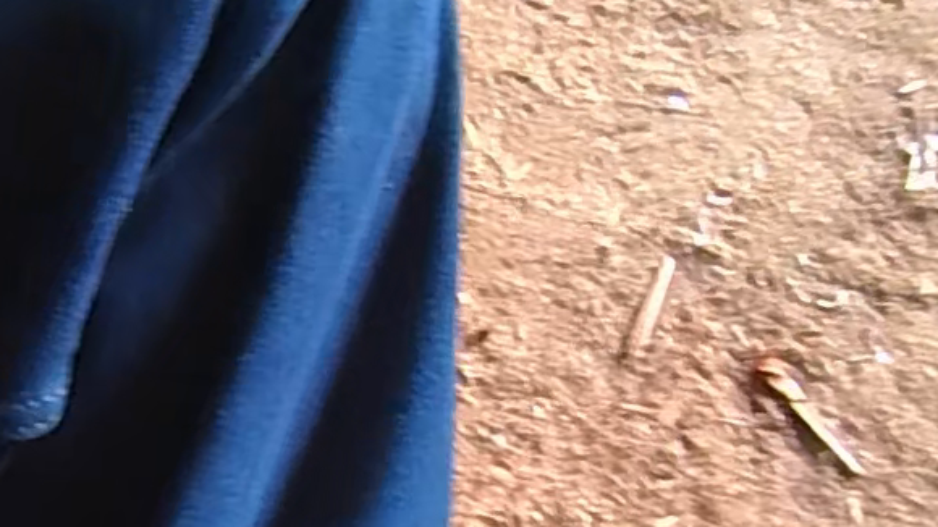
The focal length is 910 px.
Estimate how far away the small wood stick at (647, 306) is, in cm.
66.8
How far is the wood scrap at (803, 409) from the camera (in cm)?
61.6
